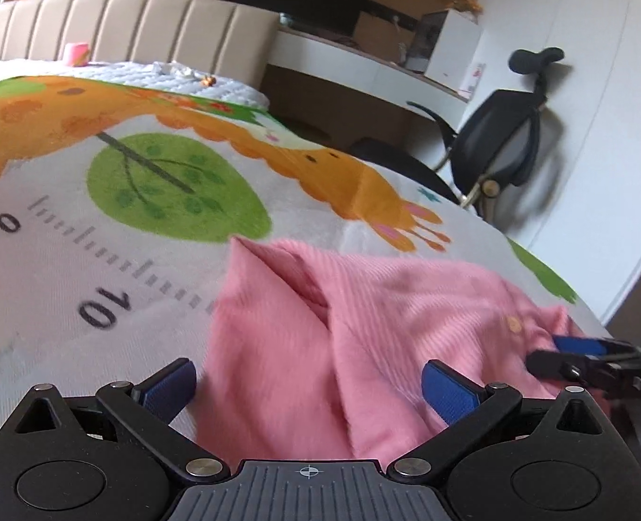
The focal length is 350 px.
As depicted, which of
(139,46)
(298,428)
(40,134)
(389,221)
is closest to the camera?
(298,428)

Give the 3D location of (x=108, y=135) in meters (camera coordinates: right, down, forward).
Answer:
(-0.193, -0.118, 0.271)

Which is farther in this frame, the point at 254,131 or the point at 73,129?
the point at 254,131

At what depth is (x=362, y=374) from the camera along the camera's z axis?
0.146 meters

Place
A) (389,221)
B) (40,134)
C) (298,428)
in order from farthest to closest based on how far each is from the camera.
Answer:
(389,221)
(40,134)
(298,428)

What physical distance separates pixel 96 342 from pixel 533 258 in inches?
23.51

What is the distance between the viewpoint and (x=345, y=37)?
160.6cm

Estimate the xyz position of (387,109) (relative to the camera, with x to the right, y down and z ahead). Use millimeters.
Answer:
(384, -864, 1892)

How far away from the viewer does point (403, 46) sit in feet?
5.904

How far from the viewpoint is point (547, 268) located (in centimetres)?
50.9

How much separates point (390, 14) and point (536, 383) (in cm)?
212.6

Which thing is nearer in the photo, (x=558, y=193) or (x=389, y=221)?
(x=389, y=221)

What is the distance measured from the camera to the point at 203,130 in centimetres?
34.7

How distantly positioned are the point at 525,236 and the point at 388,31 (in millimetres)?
1443

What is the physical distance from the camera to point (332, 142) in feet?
6.114

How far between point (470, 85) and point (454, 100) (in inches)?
6.88

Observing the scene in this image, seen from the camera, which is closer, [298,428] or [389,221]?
[298,428]

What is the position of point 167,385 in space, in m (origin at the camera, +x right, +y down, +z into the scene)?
(-0.052, 0.042, 0.108)

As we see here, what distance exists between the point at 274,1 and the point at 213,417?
189.0 centimetres

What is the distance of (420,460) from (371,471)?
0.42 inches

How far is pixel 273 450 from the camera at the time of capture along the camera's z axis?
12.5cm

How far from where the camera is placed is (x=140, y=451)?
0.059m

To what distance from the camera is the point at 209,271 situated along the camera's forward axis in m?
0.217
